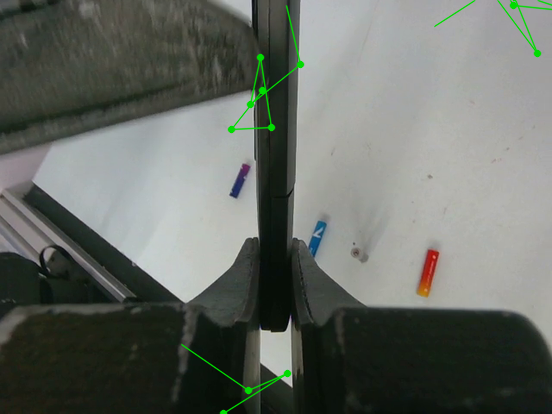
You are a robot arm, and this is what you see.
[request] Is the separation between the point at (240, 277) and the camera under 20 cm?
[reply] yes
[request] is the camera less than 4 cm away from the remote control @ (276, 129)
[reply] no
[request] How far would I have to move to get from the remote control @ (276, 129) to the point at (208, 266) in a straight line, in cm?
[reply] 32.8 cm
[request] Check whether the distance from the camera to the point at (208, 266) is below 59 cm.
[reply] yes
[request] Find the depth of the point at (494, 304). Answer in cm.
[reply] 28.4 cm
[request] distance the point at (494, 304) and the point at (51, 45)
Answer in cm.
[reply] 33.6 cm
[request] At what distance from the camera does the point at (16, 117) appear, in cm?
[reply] 8.5 cm
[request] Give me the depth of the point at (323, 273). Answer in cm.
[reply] 10.2 cm
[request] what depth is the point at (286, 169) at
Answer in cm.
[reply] 10.2 cm
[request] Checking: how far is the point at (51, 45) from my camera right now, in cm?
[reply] 8.1 cm
